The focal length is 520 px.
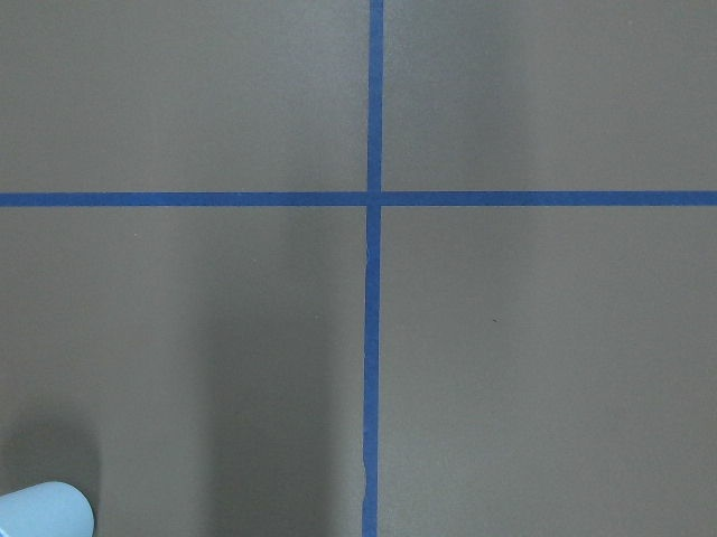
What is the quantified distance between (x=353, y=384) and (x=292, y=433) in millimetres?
54

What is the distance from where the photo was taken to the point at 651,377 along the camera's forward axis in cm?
34.3

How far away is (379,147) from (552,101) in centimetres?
12.3

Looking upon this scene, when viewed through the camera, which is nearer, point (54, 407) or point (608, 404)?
point (608, 404)

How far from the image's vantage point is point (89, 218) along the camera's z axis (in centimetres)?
37.1

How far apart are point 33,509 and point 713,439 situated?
43.2 cm

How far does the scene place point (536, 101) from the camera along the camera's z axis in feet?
1.163

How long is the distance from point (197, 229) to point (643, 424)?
13.03 inches

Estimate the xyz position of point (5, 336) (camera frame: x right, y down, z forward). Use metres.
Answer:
(-0.255, 0.050, 0.371)

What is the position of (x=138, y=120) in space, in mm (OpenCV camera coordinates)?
(-158, -105, 371)

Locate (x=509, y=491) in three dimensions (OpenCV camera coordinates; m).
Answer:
(0.101, 0.151, 0.346)

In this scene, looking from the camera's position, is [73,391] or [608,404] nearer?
[608,404]

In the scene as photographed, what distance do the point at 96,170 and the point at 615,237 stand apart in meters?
0.366

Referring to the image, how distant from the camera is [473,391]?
0.350 metres

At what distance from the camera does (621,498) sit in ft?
1.121

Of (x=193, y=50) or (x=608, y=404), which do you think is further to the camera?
(x=193, y=50)

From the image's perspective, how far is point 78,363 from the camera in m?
0.367

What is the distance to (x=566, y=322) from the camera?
0.348 metres

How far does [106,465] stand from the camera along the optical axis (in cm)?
36.3

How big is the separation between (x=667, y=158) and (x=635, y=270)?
7.9cm

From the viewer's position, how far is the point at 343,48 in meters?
0.364
